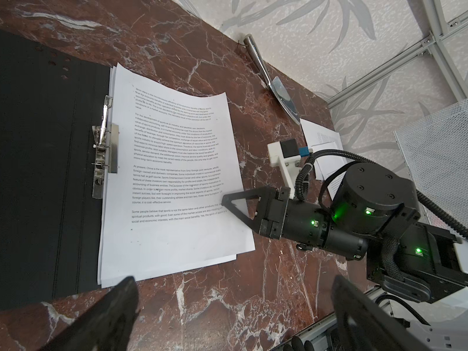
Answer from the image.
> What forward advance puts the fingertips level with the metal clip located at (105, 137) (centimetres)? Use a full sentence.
Along the gripper's pointing direction, the metal clip located at (105, 137) lies ahead of the fingertips by 21.8 cm.
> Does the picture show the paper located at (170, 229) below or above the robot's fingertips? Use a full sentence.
The paper located at (170, 229) appears above the robot's fingertips in the picture.
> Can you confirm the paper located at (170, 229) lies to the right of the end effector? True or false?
false
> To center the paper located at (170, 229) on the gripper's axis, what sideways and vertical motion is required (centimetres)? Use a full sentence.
Move the gripper 9.7 cm to the left and 12.1 cm down.
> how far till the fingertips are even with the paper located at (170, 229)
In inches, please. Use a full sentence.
Counting only the direction the gripper points, the paper located at (170, 229) is ahead of the jaw tips by 7.0 in.
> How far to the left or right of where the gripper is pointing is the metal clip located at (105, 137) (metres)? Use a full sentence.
The left/right gap between the gripper fingers and the metal clip located at (105, 137) measures 0.182 m to the left.
